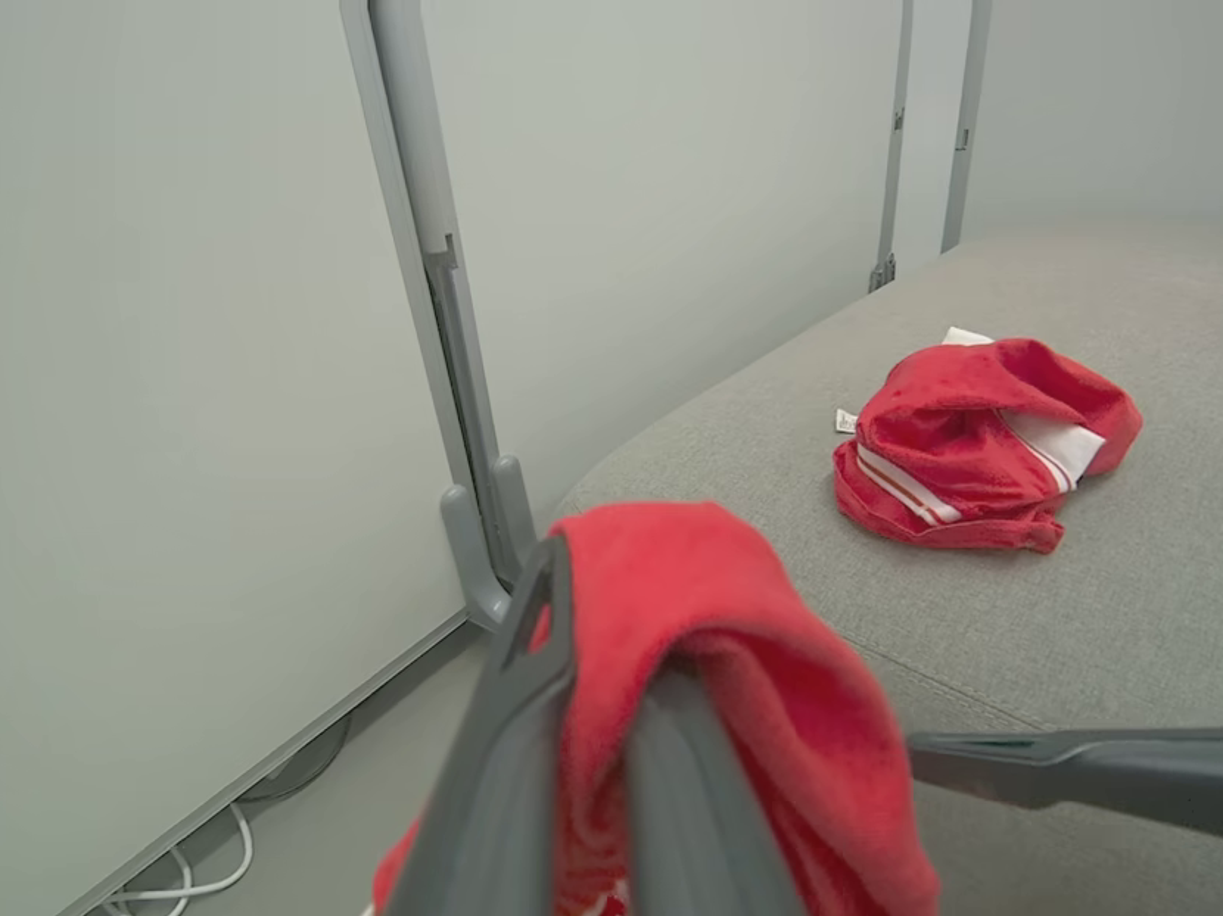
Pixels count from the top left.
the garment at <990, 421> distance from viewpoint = 0.433 metres
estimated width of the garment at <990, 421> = 0.123 metres
